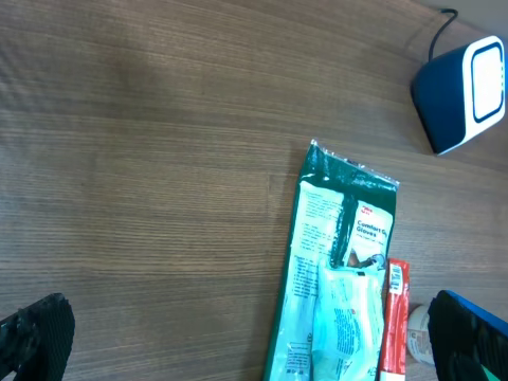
After going 7 in forward, am I still short of the green packet near (346,195)? (yes/no)
Answer:
Yes.
Is the green packet near (346,195) left or right of the gripper, and by how much in inches? Number only. Count right as positive.
Answer:
4.0
